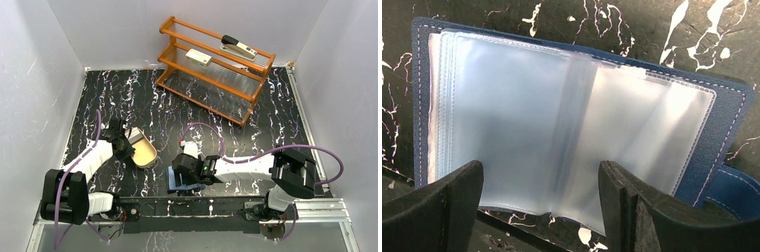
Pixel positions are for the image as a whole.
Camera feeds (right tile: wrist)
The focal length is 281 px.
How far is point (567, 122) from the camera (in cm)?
14.2
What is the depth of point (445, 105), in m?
0.137
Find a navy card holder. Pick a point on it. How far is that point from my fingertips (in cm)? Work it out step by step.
Where the fingertips would meet: at (540, 166), depth ≈ 14.9 cm
Navy card holder: at (562, 139), depth ≈ 14.6 cm
Forward = object depth - fingertip depth = 14.6 - 14.9 = -0.3 cm
Right of the fingertips ≈ 1.2 cm
Down from the fingertips ≈ -1.4 cm
Total distance = √(forward² + right² + down²) = √((-0.3)² + 1.2² + (-1.4)²) = 1.9 cm
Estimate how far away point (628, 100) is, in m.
0.130
